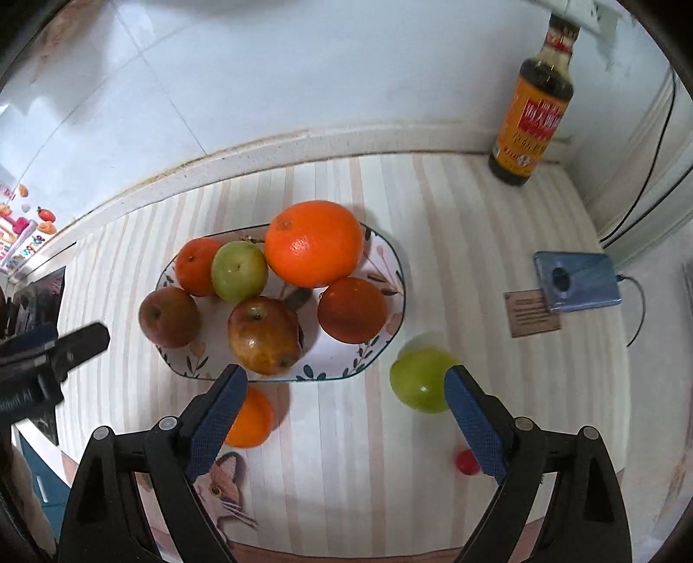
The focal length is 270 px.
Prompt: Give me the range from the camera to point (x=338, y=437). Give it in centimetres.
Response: 22 centimetres

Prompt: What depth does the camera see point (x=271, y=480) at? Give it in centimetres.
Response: 21 centimetres

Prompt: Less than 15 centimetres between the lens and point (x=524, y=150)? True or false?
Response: false

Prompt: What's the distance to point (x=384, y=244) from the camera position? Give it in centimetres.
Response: 25 centimetres

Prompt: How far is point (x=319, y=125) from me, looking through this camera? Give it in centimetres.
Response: 29 centimetres

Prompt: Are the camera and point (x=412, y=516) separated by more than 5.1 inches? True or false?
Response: true

